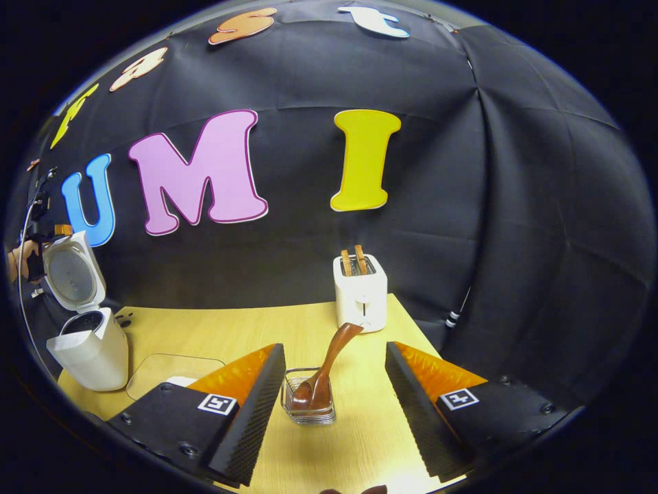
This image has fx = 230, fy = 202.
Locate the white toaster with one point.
(360, 291)

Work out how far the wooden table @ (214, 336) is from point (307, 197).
The wooden table @ (214, 336) and point (307, 197) are 494 millimetres apart.

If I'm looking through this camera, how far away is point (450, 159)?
The depth at point (450, 159) is 471 millimetres.

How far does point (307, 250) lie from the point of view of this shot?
In camera coordinates, point (307, 250) has a depth of 588 millimetres.

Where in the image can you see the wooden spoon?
(324, 370)

